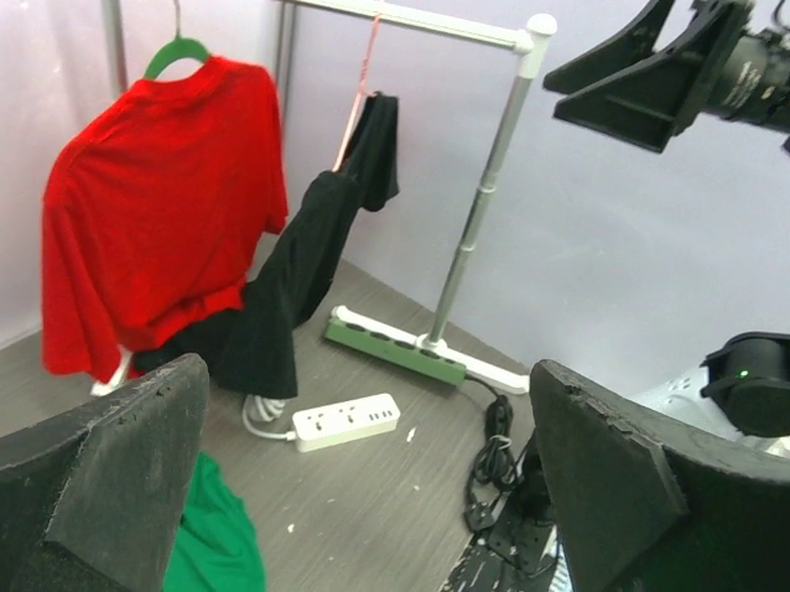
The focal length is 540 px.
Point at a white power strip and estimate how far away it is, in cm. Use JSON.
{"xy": [344, 421], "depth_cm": 78.2}
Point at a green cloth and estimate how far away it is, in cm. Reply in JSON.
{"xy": [213, 561], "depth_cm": 59.3}
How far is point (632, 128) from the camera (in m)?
0.374
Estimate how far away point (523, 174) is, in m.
0.877
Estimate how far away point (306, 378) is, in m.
0.864
